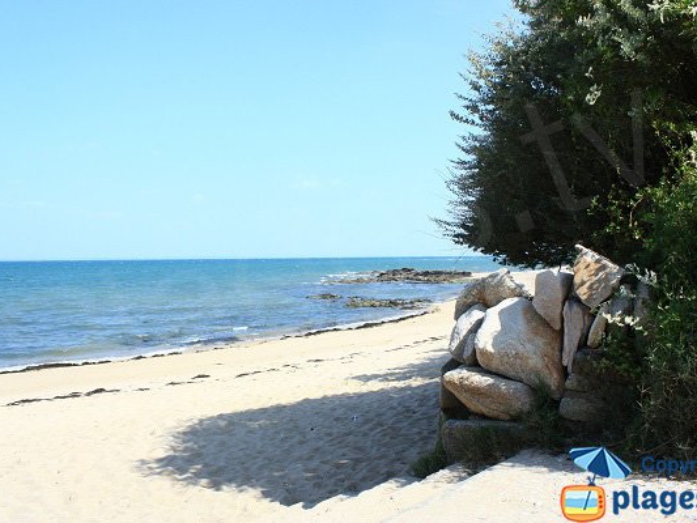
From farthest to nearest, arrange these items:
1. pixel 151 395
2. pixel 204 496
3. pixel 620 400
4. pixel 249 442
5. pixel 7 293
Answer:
pixel 7 293 → pixel 151 395 → pixel 249 442 → pixel 204 496 → pixel 620 400

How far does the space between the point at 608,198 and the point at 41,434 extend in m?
9.48

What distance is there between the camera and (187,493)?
7.77 metres

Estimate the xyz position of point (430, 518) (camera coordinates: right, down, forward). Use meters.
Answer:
(0.57, 1.77, 4.62)

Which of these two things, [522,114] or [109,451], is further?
[109,451]

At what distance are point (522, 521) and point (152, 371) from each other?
1722 cm

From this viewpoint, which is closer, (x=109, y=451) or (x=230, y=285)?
(x=109, y=451)

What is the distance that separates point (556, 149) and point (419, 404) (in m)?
4.65

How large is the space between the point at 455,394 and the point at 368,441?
250 cm

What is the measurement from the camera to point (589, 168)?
7.24 meters

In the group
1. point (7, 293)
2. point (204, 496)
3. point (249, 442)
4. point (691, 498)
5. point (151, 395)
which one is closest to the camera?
point (691, 498)

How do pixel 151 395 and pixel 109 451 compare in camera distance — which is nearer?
pixel 109 451

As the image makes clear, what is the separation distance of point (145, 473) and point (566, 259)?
6044mm

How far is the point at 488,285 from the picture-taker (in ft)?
24.9

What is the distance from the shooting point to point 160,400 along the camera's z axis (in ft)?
43.5

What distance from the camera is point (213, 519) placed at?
6996 millimetres

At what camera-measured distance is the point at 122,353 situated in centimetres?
2563

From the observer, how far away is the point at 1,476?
889 centimetres

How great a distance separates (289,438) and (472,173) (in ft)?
15.2

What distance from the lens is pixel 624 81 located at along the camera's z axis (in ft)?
21.1

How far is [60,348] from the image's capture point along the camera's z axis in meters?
27.1

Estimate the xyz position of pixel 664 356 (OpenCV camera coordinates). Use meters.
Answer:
(2.44, 0.73, 5.15)

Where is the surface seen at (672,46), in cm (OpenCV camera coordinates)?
(302, -200, 621)
